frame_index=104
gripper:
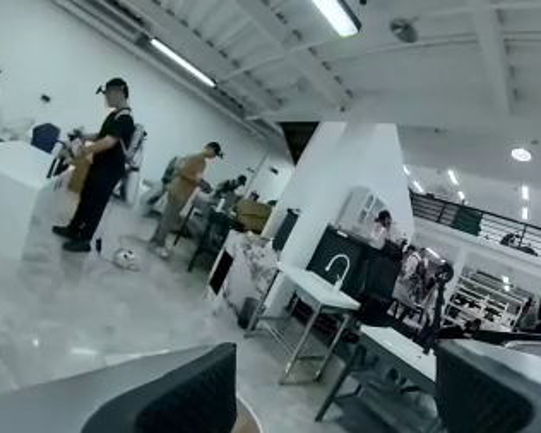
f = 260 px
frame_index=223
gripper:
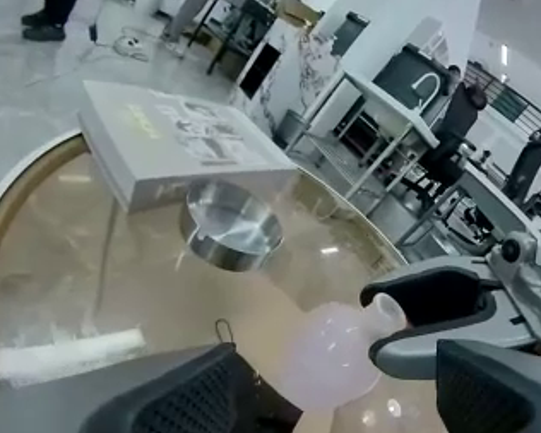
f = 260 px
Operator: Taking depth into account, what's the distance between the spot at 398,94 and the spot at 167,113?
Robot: 6.9 ft.
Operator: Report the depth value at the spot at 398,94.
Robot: 6.0 ft.
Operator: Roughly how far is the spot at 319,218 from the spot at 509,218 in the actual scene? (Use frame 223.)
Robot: 3.4 ft.
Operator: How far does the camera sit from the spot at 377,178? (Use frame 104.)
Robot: 14.4 ft.
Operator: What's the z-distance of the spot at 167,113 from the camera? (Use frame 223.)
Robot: 1.1 ft.
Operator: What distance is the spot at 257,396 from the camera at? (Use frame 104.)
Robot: 5.4 ft.
